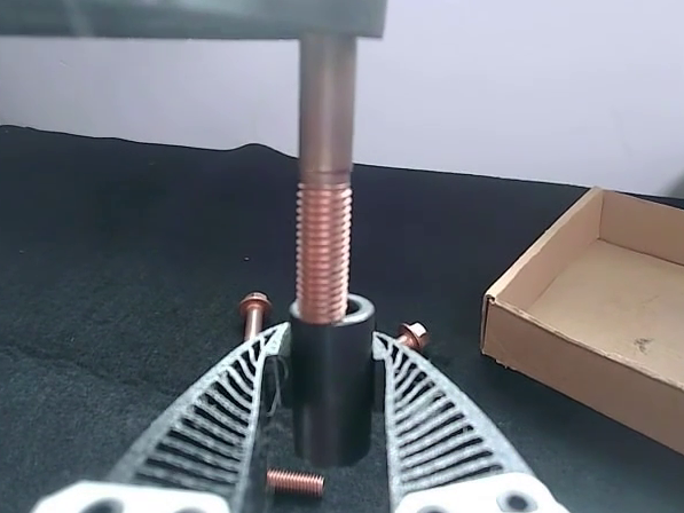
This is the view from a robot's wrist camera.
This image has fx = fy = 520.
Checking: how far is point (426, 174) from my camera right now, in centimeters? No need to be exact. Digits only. 48
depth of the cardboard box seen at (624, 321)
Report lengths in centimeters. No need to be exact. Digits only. 29
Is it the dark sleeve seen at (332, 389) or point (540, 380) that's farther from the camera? point (540, 380)
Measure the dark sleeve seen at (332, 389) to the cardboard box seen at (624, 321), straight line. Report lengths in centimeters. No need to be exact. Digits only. 24
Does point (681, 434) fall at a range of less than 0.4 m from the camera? yep
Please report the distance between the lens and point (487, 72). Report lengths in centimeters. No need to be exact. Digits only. 42
